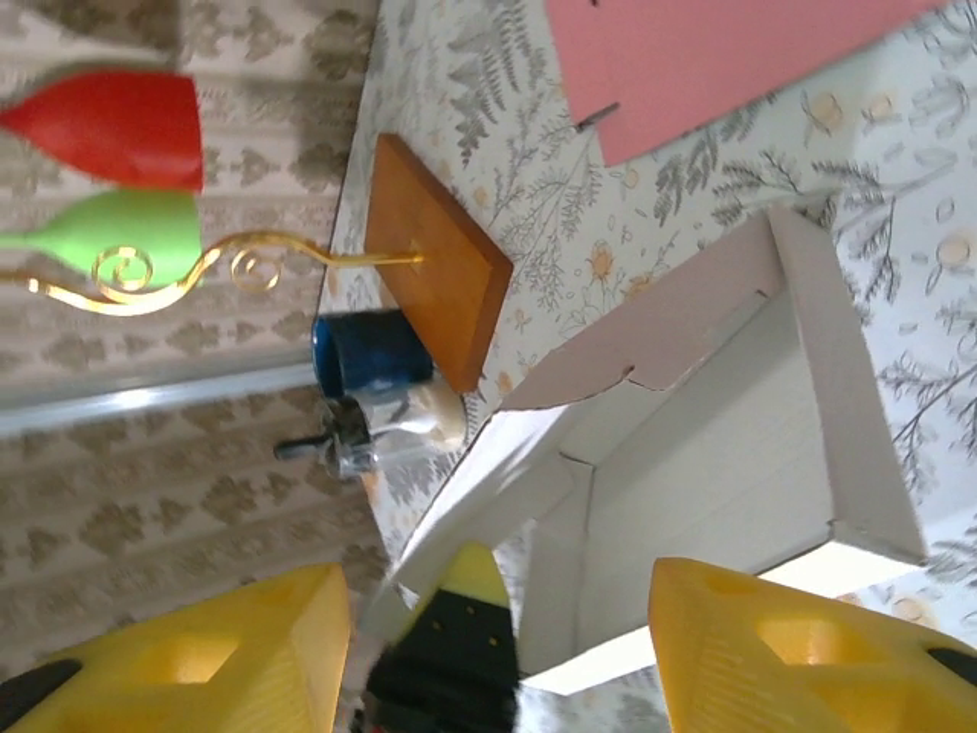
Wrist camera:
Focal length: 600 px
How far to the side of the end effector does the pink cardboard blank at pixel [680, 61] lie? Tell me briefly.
Maybe 3.1 in right.
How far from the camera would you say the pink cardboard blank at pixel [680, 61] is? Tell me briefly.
Maybe 9.7 in.
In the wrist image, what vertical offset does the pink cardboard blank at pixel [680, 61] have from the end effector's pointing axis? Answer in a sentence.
Shift 3.2 in up to line up.
